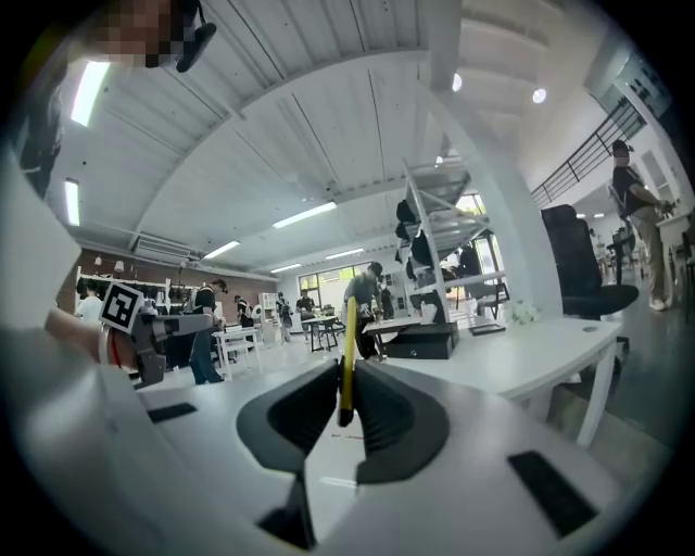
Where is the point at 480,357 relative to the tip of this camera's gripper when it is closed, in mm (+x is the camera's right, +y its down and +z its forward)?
(430, 201, 309)

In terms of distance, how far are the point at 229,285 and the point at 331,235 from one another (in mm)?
3670

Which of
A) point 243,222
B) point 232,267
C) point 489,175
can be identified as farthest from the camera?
point 232,267

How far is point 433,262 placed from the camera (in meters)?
0.969

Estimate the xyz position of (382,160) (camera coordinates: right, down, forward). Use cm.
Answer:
(50.2, -180.1, 212.9)

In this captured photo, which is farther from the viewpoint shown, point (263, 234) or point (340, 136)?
point (263, 234)

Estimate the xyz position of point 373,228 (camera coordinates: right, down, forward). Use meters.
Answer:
(0.676, -1.462, 4.568)

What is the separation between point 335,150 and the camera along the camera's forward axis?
6.078 feet

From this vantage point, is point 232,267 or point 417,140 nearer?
point 417,140

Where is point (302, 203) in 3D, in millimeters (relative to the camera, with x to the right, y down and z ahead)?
(-897, -1444, 2892)

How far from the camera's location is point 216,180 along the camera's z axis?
1.802 meters

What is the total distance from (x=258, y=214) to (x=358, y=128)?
2412 millimetres

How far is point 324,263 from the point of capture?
4.985 metres

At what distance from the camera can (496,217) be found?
778mm

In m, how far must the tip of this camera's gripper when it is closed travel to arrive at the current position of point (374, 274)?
2.346

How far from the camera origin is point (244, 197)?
7.658ft

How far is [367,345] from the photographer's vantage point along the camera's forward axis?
2.415 metres

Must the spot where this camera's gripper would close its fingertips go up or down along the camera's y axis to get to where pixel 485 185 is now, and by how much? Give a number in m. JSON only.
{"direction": "up", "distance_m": 0.661}

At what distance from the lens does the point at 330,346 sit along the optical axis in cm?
395.5

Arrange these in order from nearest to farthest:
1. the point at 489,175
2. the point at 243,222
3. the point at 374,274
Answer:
1. the point at 489,175
2. the point at 374,274
3. the point at 243,222

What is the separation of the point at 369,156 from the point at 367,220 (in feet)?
6.782

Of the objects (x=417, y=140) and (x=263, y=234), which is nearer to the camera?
(x=417, y=140)

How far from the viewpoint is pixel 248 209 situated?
104.35 inches

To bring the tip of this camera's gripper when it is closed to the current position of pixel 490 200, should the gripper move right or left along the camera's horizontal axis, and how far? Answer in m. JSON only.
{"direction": "right", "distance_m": 0.903}

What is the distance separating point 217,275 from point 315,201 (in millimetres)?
3968

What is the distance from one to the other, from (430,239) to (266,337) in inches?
225.58

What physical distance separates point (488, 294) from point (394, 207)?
111.82 inches
